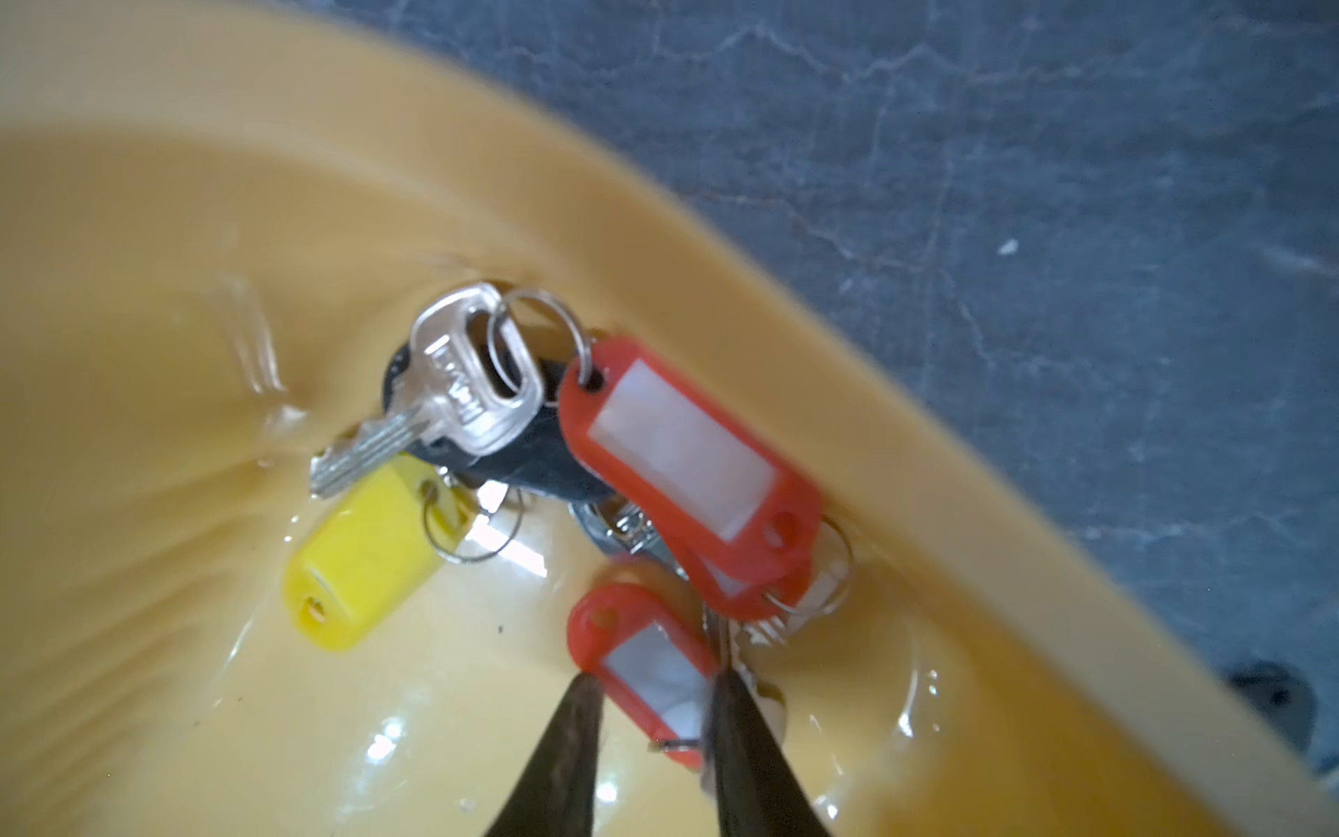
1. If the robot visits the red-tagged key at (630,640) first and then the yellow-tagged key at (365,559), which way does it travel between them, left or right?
Left
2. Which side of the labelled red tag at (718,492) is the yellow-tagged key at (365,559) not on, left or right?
Right
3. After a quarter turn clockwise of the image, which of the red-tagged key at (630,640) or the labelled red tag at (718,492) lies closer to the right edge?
The labelled red tag
